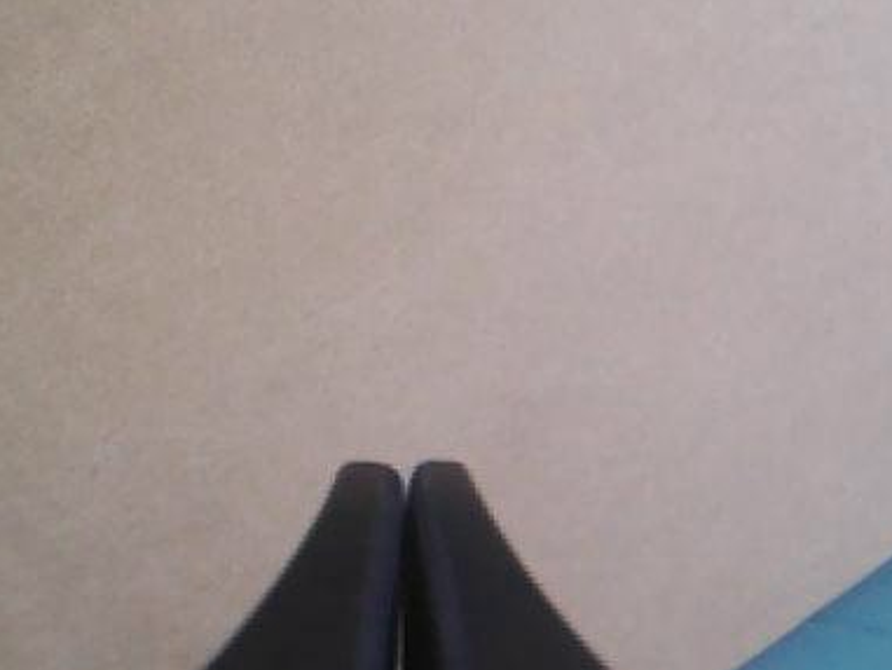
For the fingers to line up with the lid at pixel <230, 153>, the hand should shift 4.0 cm left.
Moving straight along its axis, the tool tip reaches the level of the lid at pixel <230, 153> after 15.9 cm.
